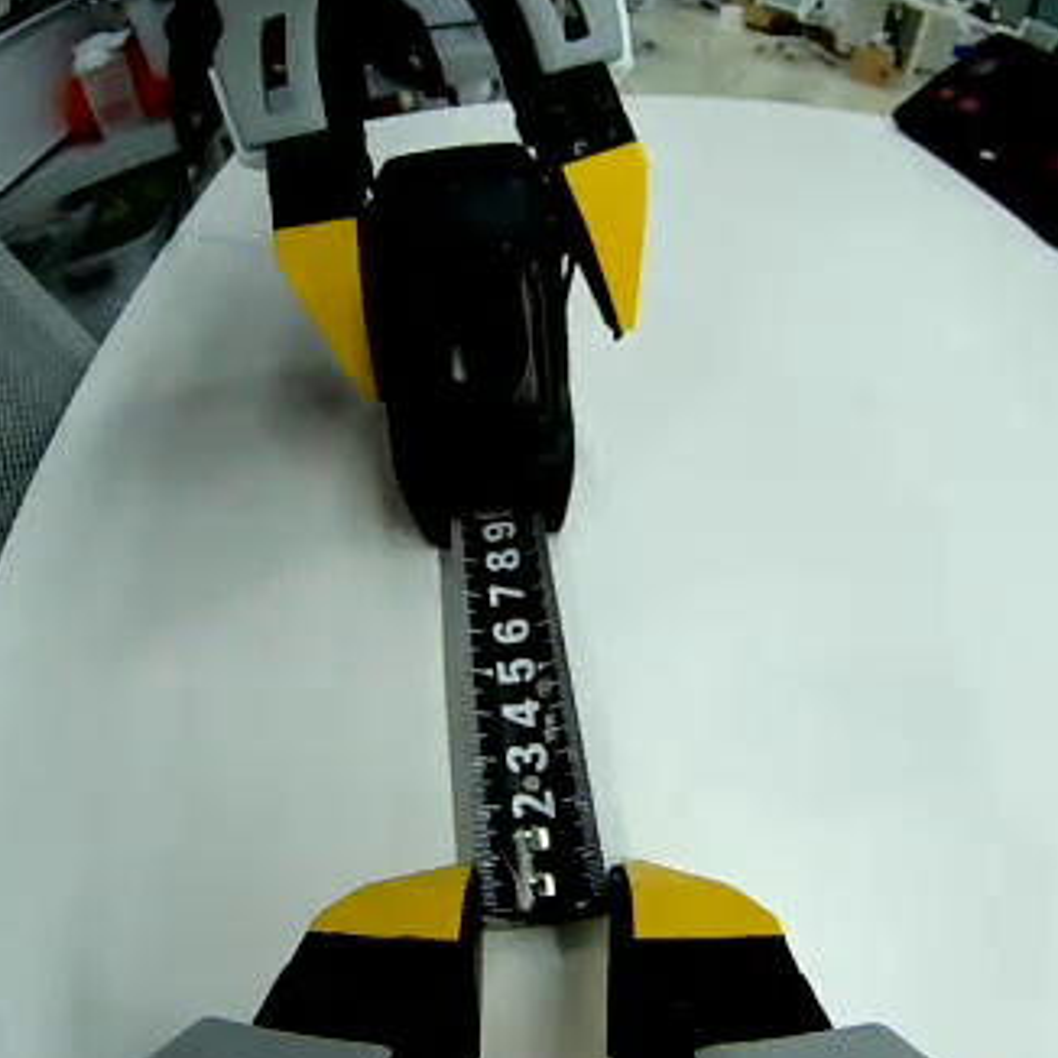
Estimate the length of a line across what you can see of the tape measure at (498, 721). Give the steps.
Real span ≈ 2.5 cm
Edges: (454, 729), (572, 708)
Span in the image = sqrt((572 - 454)^2 + (729 - 708)^2) = 120 px
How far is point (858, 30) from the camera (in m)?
2.67
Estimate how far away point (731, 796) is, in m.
0.14
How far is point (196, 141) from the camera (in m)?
0.83
